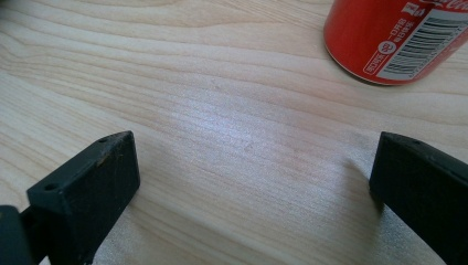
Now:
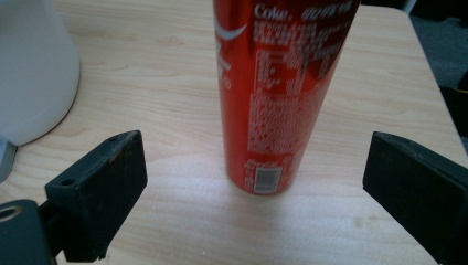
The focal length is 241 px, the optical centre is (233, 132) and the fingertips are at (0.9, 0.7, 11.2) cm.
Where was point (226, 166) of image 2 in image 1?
[325, 42]
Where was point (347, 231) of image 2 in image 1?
out of view
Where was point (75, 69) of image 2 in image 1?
out of view
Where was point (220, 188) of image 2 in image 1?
[314, 70]
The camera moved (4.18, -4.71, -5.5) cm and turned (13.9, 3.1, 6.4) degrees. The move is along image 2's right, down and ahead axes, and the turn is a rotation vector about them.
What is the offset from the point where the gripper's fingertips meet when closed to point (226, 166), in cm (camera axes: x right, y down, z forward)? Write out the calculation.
Same point in image 1: (325, 42)
Lens distortion: small
Corrected for the turn = (325, 42) rotated by (-13.9, -3.1, -6.4) degrees = (299, 97)
Disparity in x = 299 − 226 = 73 px
Pixels from centre = 299 − 233 = 66 px
Depth = (focal length × move right − pixels from centre × move ahead) / disparity = (241 × 4.18 − 66 × (-5.5)) / 73 = (1007.38 − (-363)) / 73 = 1370.38 / 73 = 18.8 cm
Right of the camera = (x − centre x) × depth / focal length = (226 − 233) × 18.8 / 241 = -0.5 cm
Down from the camera = (y − centre y) × depth / focal length = (166 − 132) × 18.8 / 241 = 2.7 cm
From the fingertips = (right, down, depth) − fingertips = (-0.5, 2.7, 18.8) − (0.9, 0.7, 11.2) = (-1.4, 2.0, 7.6) cm
Would closing now pinch that exact spot? no
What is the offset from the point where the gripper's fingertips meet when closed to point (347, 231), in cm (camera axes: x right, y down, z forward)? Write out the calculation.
Same point in image 1: out of view, so can't triangulate
Estimated depth ≈ 15.9 cm
Right of the camera = (x − centre x) × depth / focal length = (347 − 233) × 15.9 / 241 = 7.5 cm
Down from the camera = (y − centre y) × depth / focal length = (231 − 132) × 15.9 / 241 = 6.5 cm
From the fingertips = (right, down, depth) − fingertips = (7.5, 6.5, 15.9) − (0.9, 0.7, 11.2) = (6.6, 5.8, 4.7) cm
Would closing now pinch that exact spot? no
